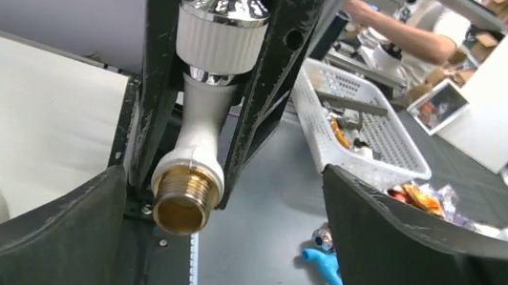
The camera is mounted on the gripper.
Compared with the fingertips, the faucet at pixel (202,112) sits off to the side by 1.0 cm to the left.
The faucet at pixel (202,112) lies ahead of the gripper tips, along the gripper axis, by 3.2 cm.
